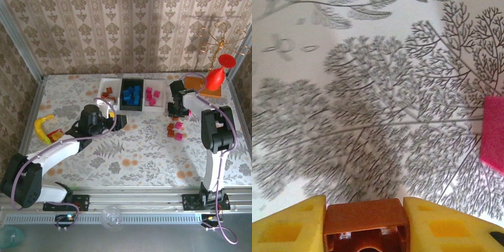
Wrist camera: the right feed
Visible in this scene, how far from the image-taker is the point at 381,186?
112mm

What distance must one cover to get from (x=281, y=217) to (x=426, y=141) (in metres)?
0.070

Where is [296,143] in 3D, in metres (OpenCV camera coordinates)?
(-0.039, 0.008, 0.105)

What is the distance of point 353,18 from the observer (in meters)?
0.097

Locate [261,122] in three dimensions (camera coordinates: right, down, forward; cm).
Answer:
(-5.5, -0.1, 10.2)

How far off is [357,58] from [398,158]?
0.164 feet

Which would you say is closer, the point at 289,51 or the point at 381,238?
the point at 381,238

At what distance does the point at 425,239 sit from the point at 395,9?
8.9cm

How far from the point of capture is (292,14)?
0.095 m

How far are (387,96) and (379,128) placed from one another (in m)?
0.016

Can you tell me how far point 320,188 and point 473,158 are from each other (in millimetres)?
76

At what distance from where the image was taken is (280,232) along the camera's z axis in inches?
2.76

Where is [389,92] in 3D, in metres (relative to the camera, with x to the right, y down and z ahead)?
(0.005, -0.015, 0.104)

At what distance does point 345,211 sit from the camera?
3.13 inches

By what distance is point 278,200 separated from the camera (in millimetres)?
110

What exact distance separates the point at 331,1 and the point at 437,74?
0.185 ft

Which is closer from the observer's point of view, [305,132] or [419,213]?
[419,213]

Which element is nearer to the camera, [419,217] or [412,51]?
[419,217]

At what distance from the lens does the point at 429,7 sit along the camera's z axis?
98mm

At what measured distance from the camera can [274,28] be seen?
0.313 ft

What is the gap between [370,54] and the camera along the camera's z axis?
10.0 centimetres
